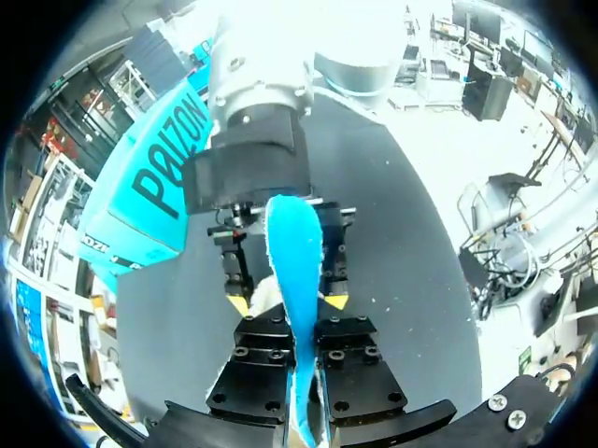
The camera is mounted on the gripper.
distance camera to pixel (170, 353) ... 21 cm.
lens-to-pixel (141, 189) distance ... 20 cm.
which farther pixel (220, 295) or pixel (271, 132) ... Pixel (220, 295).
